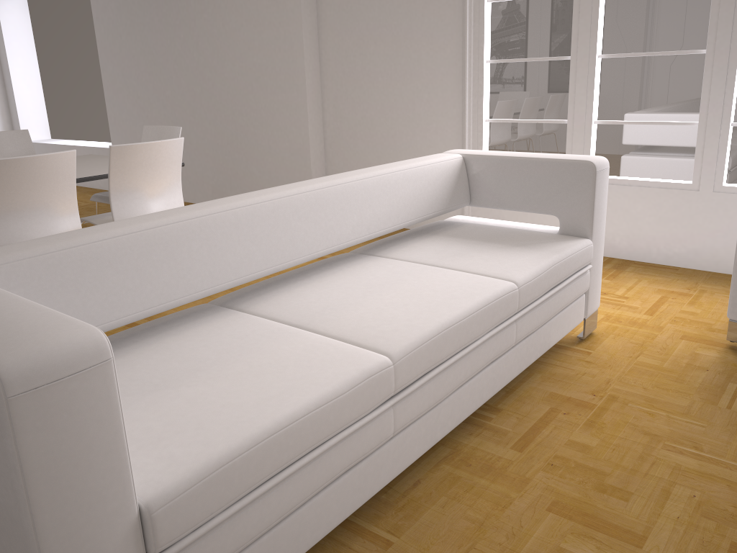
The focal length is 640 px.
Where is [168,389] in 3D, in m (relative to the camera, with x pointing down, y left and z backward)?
(0.31, 0.48, -1.55)

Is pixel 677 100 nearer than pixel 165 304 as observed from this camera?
No

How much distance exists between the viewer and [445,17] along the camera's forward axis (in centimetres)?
463

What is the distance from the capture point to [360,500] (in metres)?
1.71

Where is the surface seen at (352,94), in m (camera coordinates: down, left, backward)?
(-1.41, 0.14, -5.34)

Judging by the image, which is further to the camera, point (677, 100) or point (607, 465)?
point (677, 100)

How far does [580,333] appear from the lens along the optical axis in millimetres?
3027

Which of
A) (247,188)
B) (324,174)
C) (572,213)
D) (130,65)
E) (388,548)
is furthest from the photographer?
(130,65)

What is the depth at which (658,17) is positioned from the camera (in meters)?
3.82

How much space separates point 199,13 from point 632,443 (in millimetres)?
5436

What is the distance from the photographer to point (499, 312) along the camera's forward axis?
7.11ft

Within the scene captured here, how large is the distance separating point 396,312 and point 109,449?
1.05 m

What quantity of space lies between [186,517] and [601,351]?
7.15 feet

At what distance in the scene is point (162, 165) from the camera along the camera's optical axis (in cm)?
370

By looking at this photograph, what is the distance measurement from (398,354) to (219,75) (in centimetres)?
498

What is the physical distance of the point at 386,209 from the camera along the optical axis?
104 inches

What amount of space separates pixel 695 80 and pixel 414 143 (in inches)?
80.0

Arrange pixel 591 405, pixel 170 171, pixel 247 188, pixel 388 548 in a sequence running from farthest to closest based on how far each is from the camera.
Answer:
1. pixel 247 188
2. pixel 170 171
3. pixel 591 405
4. pixel 388 548

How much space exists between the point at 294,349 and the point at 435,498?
0.66 meters

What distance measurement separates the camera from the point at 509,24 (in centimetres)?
440

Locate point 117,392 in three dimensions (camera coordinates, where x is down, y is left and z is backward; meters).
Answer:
(0.22, 0.43, -1.08)

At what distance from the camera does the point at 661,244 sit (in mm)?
4076

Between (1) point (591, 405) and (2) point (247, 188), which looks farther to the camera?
(2) point (247, 188)
